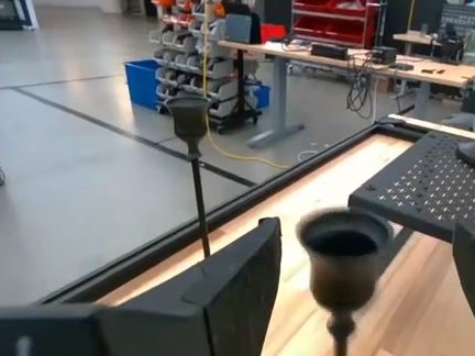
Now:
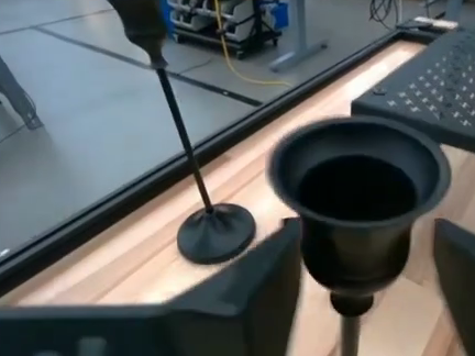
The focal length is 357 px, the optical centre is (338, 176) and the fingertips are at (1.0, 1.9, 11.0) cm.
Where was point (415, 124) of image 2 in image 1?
[400, 217]
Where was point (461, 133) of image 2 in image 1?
[438, 226]
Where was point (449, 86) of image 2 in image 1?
[425, 185]
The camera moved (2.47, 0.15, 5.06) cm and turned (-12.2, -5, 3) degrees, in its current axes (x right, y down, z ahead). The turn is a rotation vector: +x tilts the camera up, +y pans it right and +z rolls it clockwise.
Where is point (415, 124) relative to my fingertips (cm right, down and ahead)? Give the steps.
Match in image 1: (400, 217)
Lens distortion: small
Corrected for the turn = (400, 217) rotated by (12.2, 5, -3) degrees = (433, 137)
Parallax in x = 433 - 415 = 18 px
Pixels from centre = 433 - 338 = 95 px
Depth = (focal length * move right - pixels from centre * move ahead) / parallax = (357 * 2.47 - 95 * 5.06) / 18 = (881.79 - 480.7) / 18 = 401.09 / 18 = 22.3 cm
Right of the camera = (x - centre x) * depth / focal length = (415 - 338) * 22.3 / 357 = 4.8 cm
Down from the camera = (y - centre y) * depth / focal length = (124 - 176) * 22.3 / 357 = -3.2 cm
Offset = (right, down, depth) - fingertips = (4.8, -3.2, 22.3) - (1.0, 1.9, 11.0) = (3.8, -5.1, 11.3) cm
Between the fingers? no
